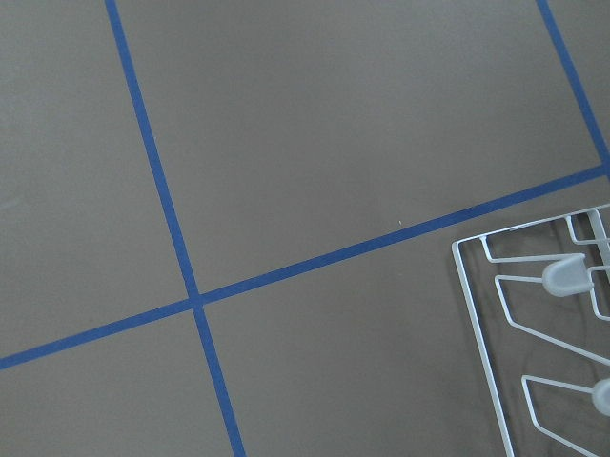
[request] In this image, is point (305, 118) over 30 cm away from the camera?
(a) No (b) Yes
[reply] (b) Yes
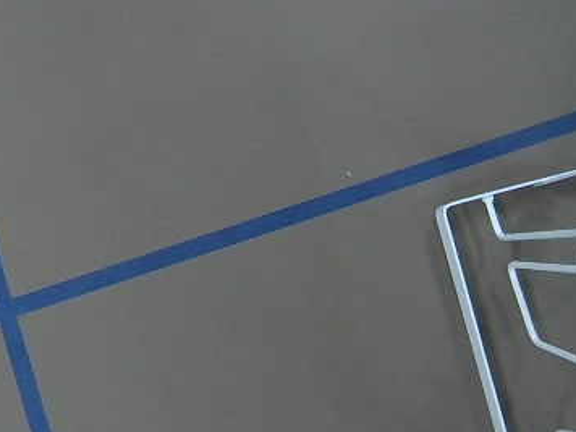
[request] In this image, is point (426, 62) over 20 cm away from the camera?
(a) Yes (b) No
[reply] (a) Yes
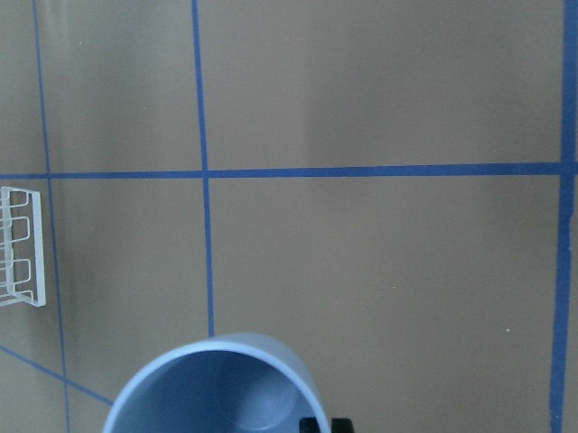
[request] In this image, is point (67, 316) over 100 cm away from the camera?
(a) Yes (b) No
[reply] (b) No
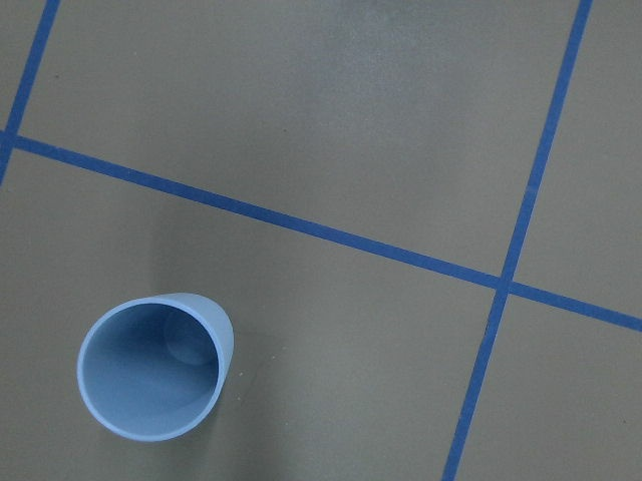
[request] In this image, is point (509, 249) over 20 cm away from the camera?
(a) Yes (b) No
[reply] (a) Yes
